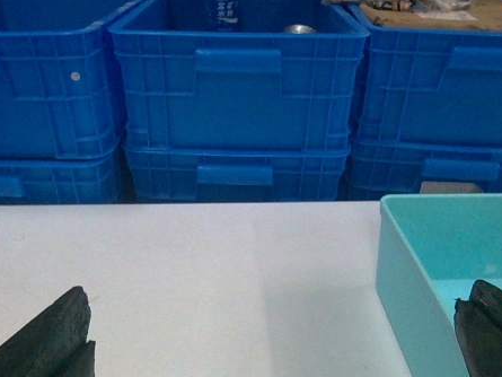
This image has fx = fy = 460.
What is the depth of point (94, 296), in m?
0.46
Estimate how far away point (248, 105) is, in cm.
58.8
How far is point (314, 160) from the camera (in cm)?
62.4
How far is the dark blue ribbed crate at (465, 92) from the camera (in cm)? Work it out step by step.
Physical span ≈ 15.5 cm
Edges: (461, 144), (471, 32)
Apparent span = √((471 − 461)² + (144 − 32)²) = 112 px
Depth = focal length × physical span / apparent span = 460 × 15.5 / 112 = 63.7 cm
